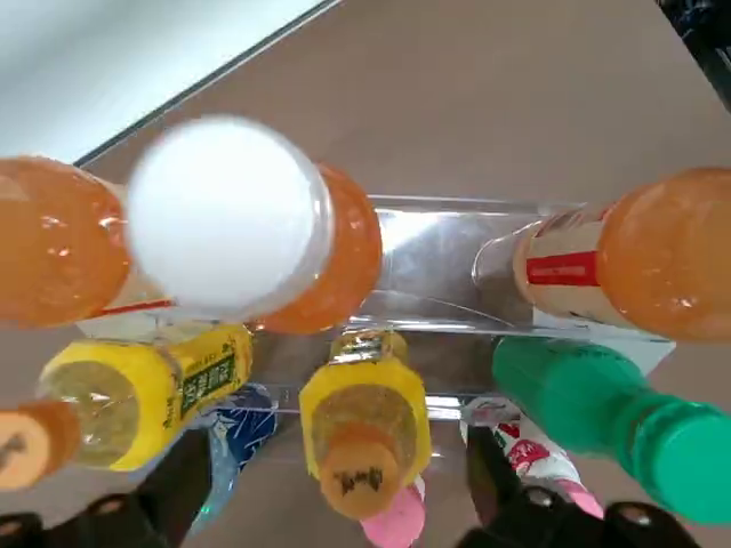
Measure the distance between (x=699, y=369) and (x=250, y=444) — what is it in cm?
45.7

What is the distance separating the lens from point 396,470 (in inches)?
5.73

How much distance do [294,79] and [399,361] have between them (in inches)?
14.01

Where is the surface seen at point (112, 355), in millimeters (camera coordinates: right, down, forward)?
(-118, 37, 203)

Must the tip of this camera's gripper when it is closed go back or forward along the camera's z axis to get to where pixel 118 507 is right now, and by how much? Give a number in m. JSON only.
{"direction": "back", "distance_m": 0.059}

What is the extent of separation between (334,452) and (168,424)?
0.361ft

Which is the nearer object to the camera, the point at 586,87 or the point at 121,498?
the point at 121,498

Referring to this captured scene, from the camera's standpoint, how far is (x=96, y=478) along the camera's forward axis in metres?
0.47

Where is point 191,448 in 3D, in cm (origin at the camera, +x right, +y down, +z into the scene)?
(-5.1, 5.0, 12.7)

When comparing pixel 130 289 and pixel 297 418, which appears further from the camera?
pixel 297 418

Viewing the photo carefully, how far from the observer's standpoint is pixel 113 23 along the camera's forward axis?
47.5 centimetres

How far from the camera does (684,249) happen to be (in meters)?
0.14

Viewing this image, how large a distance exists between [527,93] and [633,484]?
42.6 cm

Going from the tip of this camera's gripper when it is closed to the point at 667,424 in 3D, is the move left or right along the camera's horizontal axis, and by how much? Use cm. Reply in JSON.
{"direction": "right", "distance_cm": 12.6}

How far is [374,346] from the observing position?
0.841 feet

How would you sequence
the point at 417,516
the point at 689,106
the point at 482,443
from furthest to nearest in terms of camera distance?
the point at 689,106
the point at 417,516
the point at 482,443

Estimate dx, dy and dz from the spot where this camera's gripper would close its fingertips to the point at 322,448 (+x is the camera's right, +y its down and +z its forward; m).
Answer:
(-0.008, 0.010, 0.010)

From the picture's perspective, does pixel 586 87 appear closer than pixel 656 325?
No

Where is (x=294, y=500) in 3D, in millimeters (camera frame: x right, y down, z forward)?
(-77, 237, 463)

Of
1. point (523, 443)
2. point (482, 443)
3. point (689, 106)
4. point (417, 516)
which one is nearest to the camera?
point (482, 443)

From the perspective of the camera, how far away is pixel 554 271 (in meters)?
0.22

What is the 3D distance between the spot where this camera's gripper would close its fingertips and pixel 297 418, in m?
0.33

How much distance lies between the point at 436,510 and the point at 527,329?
290mm

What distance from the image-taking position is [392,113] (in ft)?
1.52

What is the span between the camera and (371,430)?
16.2 centimetres

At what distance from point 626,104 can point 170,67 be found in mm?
486

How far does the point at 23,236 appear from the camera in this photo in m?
0.14
